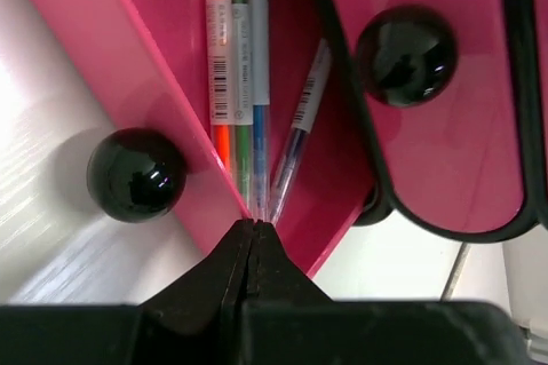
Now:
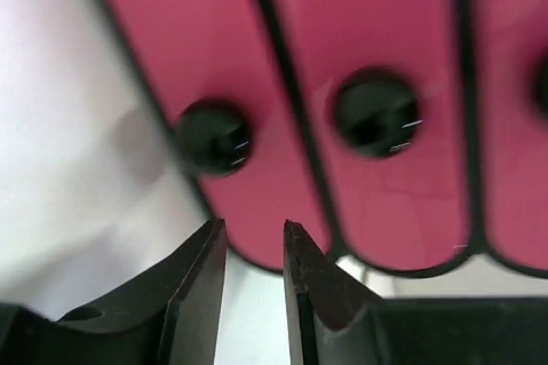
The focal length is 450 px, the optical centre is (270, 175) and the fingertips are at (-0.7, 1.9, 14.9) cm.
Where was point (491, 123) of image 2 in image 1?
[545, 70]
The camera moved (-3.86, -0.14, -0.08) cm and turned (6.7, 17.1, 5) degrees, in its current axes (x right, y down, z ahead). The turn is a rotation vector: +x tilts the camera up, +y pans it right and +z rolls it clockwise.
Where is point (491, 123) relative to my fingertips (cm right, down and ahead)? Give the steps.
Same point in image 1: (545, 70)
Lens distortion: small
With the camera's turn undone = (545, 70) rotated by (-6.7, -17.1, -5) degrees = (375, 119)
Disparity in x = 375 − 491 = -116 px
Pixels from centre = 375 − 270 = 105 px
Depth = (focal length × move right − pixels from centre × move ahead) ÷ disparity = (450 × (-3.86) − 105 × (-0.08)) ÷ (-116) = (-1737 − (-8.4)) ÷ (-116) = -1728.6 ÷ (-116) = 14.9 cm
Right of the camera = (x − centre x) × depth ÷ focal length = (491 − 270) × 14.9 ÷ 450 = 7.3 cm
Down from the camera = (y − centre y) × depth ÷ focal length = (123 − 175) × 14.9 ÷ 450 = -1.7 cm
From the fingertips = (right, down, depth) − fingertips = (7.3, -1.7, 14.9) − (-0.7, 1.9, 14.9) = (8.0, -3.6, 0.0) cm
Between the fingers? no
